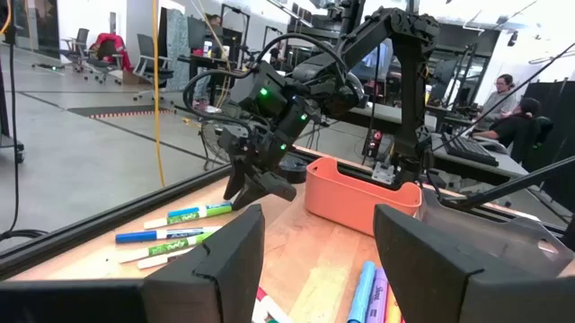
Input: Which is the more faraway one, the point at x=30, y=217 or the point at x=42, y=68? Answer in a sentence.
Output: It would be the point at x=42, y=68.
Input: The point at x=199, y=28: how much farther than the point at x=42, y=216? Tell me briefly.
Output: About 2.97 m.
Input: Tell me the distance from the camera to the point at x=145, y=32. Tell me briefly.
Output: Estimated at 5.27 m.
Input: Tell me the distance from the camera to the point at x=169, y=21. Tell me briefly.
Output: Depth: 4.86 m.
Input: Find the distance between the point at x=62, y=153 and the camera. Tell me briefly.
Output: About 2.54 m.
